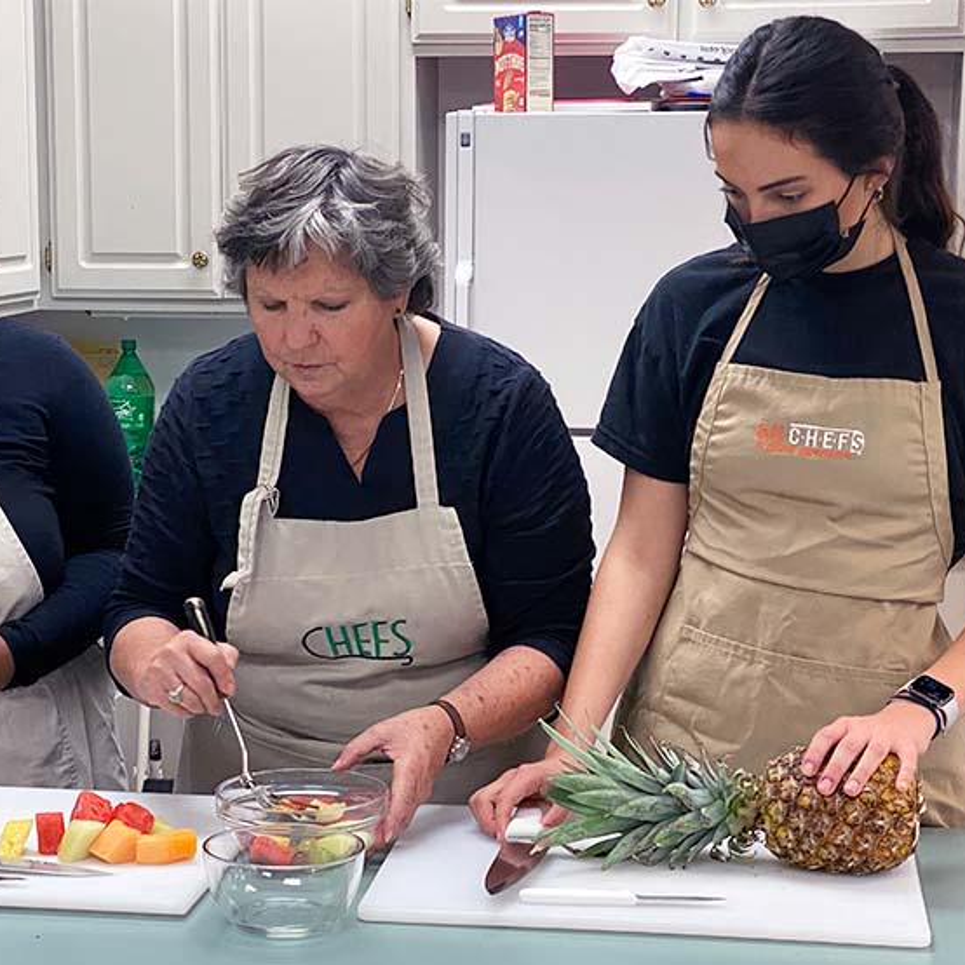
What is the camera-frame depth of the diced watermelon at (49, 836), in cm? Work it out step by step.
Edge pixels: (49, 812), (49, 855)
Actual span across the view ≈ 3.8 cm
Span in pixels = 855 − 812 = 43 px
Focal length ≈ 1720 px
Distance from the camera = focal length × actual span ÷ span in pixels = 1720 × 3.8 ÷ 43 = 152.0 cm
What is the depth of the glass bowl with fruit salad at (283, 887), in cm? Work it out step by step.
Edge pixels: (200, 854), (365, 859)
Actual span across the view ≈ 13.0 cm
Span in pixels = √((365 − 200)² + (859 − 854)²) = 165 px
Distance from the camera = focal length × actual span ÷ span in pixels = 1720 × 13.0 ÷ 165 = 135.5 cm
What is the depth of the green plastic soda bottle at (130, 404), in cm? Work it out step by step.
Edge pixels: (122, 340), (135, 486)
Actual span across the view ≈ 31.6 cm
Span in pixels = √((135 − 122)² + (486 − 340)²) = 147 px
Distance from the camera = focal length × actual span ÷ span in pixels = 1720 × 31.6 ÷ 147 = 369.7 cm
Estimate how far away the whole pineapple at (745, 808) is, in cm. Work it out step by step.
Edge pixels: (545, 793), (920, 825)
Actual span across the view ≈ 31.5 cm
Span in pixels = √((920 − 545)² + (825 − 793)²) = 376 px
Distance from the camera = focal length × actual span ÷ span in pixels = 1720 × 31.5 ÷ 376 = 144.1 cm
